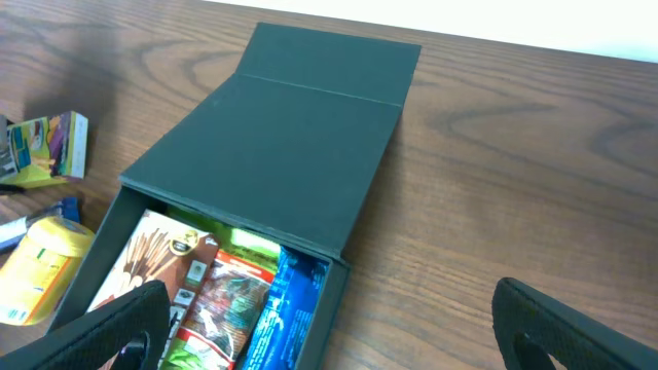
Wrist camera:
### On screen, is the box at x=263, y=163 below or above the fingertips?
The box at x=263, y=163 appears above the fingertips in the photo.

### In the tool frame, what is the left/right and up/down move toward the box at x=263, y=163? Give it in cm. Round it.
The in-plane displacement from the gripper axis to the box at x=263, y=163 amounts to 6 centimetres to the left and 3 centimetres down.

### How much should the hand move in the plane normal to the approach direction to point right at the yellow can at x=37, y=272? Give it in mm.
Aligning the claw with the yellow can at x=37, y=272 in the end effector's frame takes 267 millimetres to the left and 130 millimetres down.

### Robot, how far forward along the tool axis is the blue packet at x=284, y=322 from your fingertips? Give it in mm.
118 millimetres more.

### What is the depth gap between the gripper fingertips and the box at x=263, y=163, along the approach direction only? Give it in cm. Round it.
Roughly 20 centimetres ahead of the tips.

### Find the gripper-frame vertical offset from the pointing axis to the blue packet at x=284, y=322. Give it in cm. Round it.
For the arm to point straight at the blue packet at x=284, y=322, its up/down shift in gripper coordinates is 13 centimetres down.

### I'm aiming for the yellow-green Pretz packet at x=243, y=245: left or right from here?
The yellow-green Pretz packet at x=243, y=245? left.

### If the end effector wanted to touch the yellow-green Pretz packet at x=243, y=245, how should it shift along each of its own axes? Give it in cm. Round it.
The gripper should go 8 centimetres to the left, 11 centimetres down and 18 centimetres forward.

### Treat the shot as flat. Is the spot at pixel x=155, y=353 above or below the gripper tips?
In the shot, the spot at pixel x=155, y=353 is below the gripper tips.

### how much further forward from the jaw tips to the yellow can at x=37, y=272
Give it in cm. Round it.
17 centimetres.

